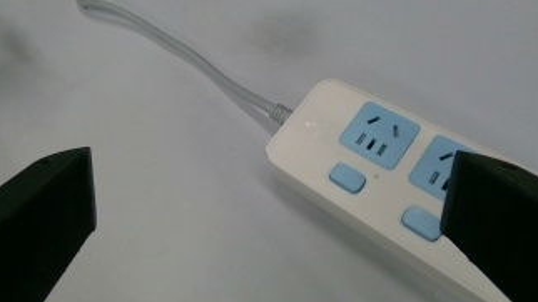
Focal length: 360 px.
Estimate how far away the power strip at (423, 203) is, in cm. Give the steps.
True size ~ 7.2 cm
Edges: (392, 251), (466, 140)
Size in the image = sqrt((466 - 392)**2 + (251 - 140)**2) = 133 px
Distance from the camera = focal length * true size / size in the image = 360 * 7.2 / 133 = 19.5 cm
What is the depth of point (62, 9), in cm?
39.0
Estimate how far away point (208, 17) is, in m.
0.327
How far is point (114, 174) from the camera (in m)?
0.270
